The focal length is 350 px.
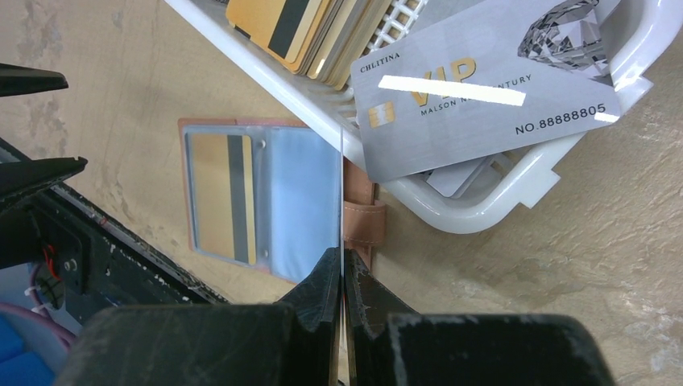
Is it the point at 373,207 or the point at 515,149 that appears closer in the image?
the point at 515,149

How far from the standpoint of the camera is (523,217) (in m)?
0.159

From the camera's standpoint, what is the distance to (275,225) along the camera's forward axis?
220 millimetres

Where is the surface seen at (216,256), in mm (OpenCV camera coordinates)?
(-94, 42, 250)

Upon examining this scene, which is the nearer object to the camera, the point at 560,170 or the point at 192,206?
the point at 560,170

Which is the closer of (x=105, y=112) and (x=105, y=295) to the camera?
(x=105, y=112)

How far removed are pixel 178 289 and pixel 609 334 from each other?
0.303 meters

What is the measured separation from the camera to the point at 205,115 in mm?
250

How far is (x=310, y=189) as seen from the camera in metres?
0.199

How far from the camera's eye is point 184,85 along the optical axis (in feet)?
0.838

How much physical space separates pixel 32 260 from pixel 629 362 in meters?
0.535

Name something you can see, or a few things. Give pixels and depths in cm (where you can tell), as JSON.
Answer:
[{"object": "thin card", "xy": [342, 193]}, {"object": "silver VIP card", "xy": [483, 88], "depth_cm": 12.4}]

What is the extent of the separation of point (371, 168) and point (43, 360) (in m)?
0.598

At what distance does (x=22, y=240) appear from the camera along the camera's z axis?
1.228 feet

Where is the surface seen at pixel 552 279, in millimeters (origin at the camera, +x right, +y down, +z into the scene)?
(93, 37, 157)

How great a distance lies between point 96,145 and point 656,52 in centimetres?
40.3

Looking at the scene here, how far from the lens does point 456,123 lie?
5.03 inches

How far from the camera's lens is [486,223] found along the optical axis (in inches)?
5.05
